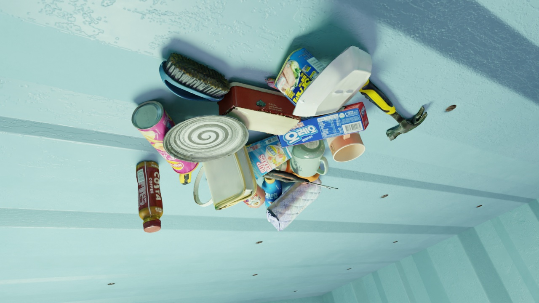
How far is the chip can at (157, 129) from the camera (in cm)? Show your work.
Edge pixels: (137, 106), (194, 169)
Real size across the line of sight: about 18.8 cm
Size in pixels = sqrt((194 - 137)^2 + (169 - 106)^2) = 85 px
Focal length: about 390 px
Distance from the camera = focal length * real size / size in pixels = 390 * 18.8 / 85 = 86.3 cm
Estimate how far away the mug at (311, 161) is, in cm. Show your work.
Edge pixels: (290, 167), (327, 159)
Real size across the line of sight: about 10.1 cm
Size in pixels = sqrt((327 - 290)^2 + (167 - 159)^2) = 38 px
Distance from the camera = focal length * real size / size in pixels = 390 * 10.1 / 38 = 103.7 cm
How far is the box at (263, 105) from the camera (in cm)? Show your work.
Edge pixels: (217, 102), (299, 121)
Real size across the line of sight: about 18.0 cm
Size in pixels = sqrt((299 - 217)^2 + (121 - 102)^2) = 84 px
Distance from the camera = focal length * real size / size in pixels = 390 * 18.0 / 84 = 83.6 cm
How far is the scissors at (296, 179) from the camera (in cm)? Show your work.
Edge pixels: (264, 174), (338, 188)
Real size across the line of sight: about 20.9 cm
Size in pixels = sqrt((338 - 264)^2 + (188 - 174)^2) = 75 px
Distance from the camera = focal length * real size / size in pixels = 390 * 20.9 / 75 = 108.7 cm
